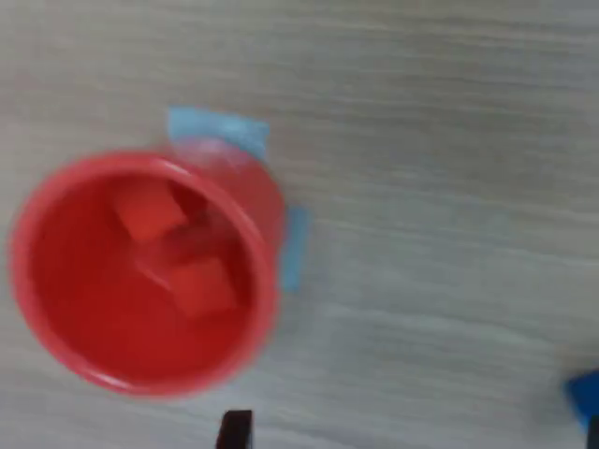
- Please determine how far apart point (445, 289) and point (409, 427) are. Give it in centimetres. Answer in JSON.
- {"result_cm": 7.9}
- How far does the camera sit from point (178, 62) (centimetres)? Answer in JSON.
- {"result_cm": 24.0}
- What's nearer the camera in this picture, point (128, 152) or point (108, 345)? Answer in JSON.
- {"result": "point (128, 152)"}
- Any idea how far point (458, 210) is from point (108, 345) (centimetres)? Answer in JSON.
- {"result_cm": 15.5}
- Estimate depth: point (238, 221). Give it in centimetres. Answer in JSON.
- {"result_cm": 18.3}
